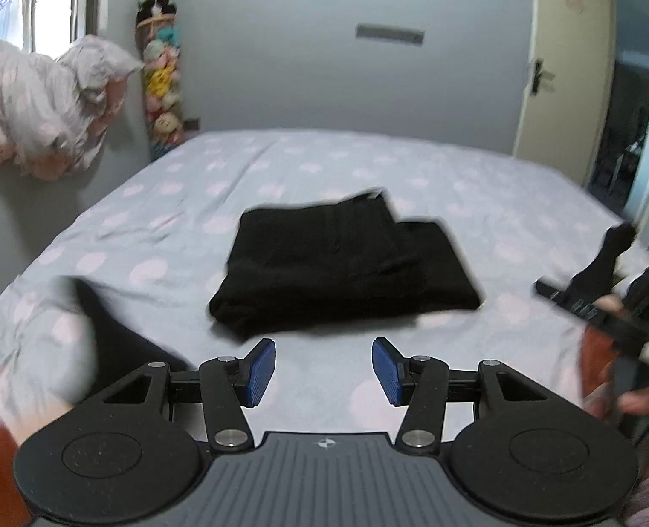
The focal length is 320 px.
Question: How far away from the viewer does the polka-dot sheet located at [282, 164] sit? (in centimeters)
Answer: 86.9 centimeters.

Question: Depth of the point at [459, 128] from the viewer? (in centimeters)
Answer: 181.0 centimeters.

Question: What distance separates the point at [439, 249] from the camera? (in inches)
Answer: 19.8 inches.

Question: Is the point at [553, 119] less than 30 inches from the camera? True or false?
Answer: False.

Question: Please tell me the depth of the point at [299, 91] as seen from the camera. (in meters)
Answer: 1.800 meters.

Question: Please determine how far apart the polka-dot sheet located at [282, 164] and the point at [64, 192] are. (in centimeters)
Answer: 122.8 centimeters.

